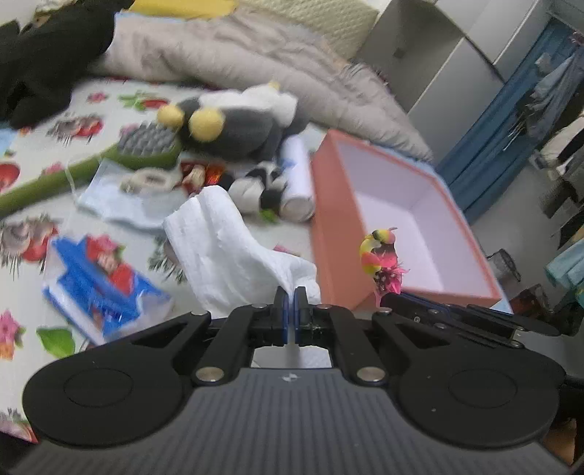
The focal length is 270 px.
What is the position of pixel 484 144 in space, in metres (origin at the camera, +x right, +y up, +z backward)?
(1.745, 0.764, -1.928)

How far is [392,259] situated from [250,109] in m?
0.34

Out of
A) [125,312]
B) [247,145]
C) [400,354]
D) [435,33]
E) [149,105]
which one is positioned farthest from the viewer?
[435,33]

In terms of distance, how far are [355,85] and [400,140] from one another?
32.8cm

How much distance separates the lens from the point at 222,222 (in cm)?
17.0

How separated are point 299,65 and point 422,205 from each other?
64.1 cm

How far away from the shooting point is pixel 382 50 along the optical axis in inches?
70.08

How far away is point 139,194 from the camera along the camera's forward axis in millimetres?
347

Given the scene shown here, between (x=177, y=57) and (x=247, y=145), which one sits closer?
(x=247, y=145)

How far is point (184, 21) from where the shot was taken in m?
1.08

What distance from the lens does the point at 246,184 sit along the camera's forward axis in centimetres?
39.6

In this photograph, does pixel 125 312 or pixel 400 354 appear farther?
pixel 125 312

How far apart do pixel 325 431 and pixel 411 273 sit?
52.2 cm

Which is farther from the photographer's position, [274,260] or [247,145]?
[247,145]

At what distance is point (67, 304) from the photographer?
0.20 metres

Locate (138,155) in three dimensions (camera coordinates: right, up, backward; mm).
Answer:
(-233, 113, -358)

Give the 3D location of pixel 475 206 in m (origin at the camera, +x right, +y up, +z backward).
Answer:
(1.661, 0.206, -2.052)

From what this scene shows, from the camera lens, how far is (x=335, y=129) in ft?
2.54

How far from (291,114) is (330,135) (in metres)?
0.10

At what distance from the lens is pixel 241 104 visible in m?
0.41

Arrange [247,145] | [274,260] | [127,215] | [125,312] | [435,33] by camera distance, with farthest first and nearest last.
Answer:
[435,33] → [247,145] → [127,215] → [125,312] → [274,260]

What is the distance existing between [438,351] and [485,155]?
2.56 metres

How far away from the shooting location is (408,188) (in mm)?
610
